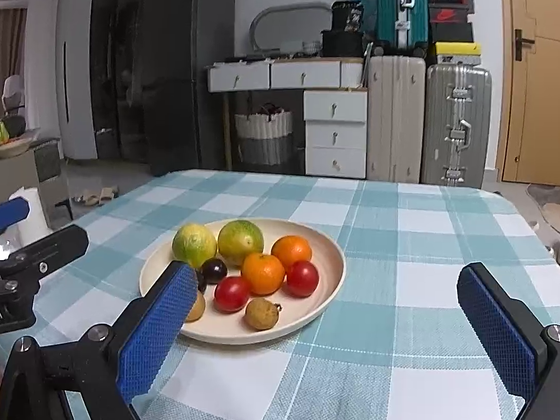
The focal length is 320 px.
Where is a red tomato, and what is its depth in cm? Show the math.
Position in the image: (302, 274)
Endpoints: (302, 260), (302, 297)
Apparent size = 297 - 260 = 37 px
Real size ≈ 3.2 cm
Distance = focal length * real size / apparent size = 320 * 3.2 / 37 = 27.7 cm
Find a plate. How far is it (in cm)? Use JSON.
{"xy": [214, 328], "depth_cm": 22.4}
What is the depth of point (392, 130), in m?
1.58
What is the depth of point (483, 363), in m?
0.18
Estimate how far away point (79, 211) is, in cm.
138.6
